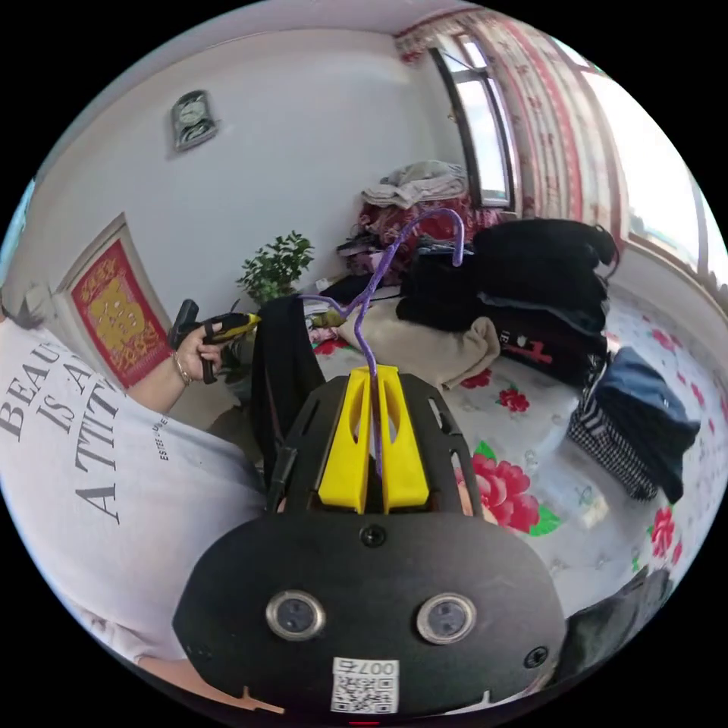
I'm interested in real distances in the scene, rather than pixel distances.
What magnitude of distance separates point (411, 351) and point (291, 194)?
1363mm

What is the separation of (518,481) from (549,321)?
396 millimetres

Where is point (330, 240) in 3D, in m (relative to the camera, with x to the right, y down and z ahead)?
(-0.263, -0.968, 1.399)

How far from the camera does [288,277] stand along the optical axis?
3.481ft

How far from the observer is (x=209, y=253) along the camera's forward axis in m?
1.047

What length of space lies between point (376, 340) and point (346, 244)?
1.047 metres

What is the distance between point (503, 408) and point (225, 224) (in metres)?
1.716

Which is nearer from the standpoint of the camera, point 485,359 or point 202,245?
point 485,359

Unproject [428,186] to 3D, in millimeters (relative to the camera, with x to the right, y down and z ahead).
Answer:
(398, -1170, 1019)

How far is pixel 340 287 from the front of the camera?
1.284 meters

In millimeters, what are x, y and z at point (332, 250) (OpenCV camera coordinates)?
(-249, -908, 1446)

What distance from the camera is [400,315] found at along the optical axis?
2.758 feet

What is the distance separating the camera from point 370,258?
1253 millimetres

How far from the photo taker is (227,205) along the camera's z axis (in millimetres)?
935

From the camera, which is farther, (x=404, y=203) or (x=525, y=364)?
(x=404, y=203)

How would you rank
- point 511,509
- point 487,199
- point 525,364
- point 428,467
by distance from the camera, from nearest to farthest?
point 428,467
point 511,509
point 525,364
point 487,199

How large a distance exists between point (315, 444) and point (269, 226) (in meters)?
1.597

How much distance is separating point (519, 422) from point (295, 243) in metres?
1.212

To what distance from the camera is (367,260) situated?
1.275 metres

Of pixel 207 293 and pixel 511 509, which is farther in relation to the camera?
pixel 207 293

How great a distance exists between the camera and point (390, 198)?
3.625 feet

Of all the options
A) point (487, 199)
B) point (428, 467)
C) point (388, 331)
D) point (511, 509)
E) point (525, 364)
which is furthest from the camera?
point (487, 199)

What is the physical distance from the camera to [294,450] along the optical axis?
0.072m
